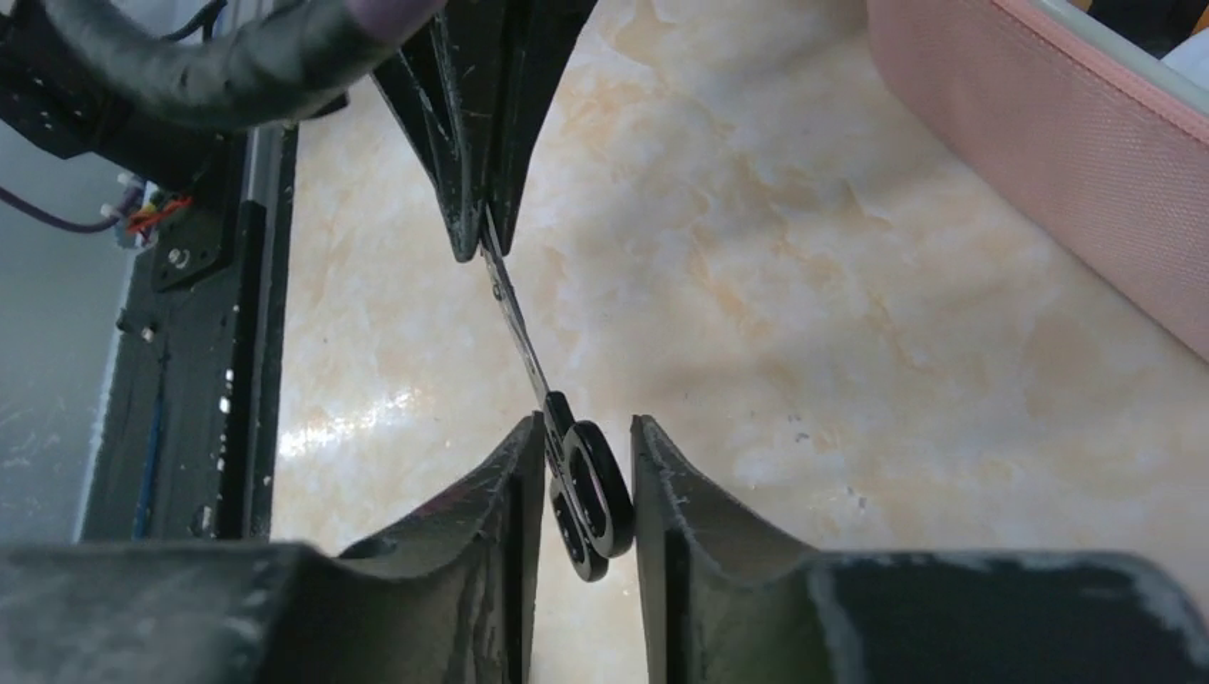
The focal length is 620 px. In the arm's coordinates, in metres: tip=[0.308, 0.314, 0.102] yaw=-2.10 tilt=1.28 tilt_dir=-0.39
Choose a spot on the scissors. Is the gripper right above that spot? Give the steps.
Scissors: pixel (589, 495)
Spot straight below the gripper: (607, 440)
Gap right in the picture ≈ -0.006 m
Gap up in the picture ≈ -0.013 m
Picture right, in the arm's axes = (cos(yaw), sin(yaw)) = (cos(-2.10), sin(-2.10)) = (-0.505, -0.863)
Picture up, in the arm's axes = (-sin(yaw), cos(yaw)) = (0.863, -0.505)
Move = gap right × picture right + gap up × picture up = -0.006 × (-0.505, -0.863) + (-0.013) × (0.863, -0.505) = (-0.008, 0.012) m
Target = tip + move = (0.308, 0.314) + (-0.008, 0.012) = (0.300, 0.326) m
Length of the move = √((-0.008)² + 0.012²) = 0.014 m
Lined up (within 0.02 m)? 0.014 < 0.02, so yes
